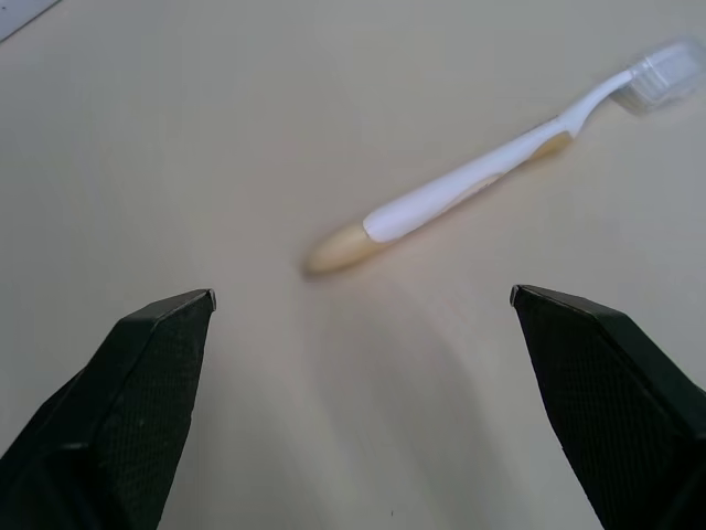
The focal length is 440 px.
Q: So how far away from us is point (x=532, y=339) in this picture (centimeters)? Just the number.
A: 9.4
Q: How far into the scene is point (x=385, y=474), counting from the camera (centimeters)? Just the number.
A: 12.6
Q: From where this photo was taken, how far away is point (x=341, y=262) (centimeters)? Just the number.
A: 15.5
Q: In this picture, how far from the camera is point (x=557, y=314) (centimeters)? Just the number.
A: 8.3
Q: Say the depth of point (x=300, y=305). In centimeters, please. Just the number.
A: 15.6
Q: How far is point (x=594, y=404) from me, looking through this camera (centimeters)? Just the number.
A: 7.1
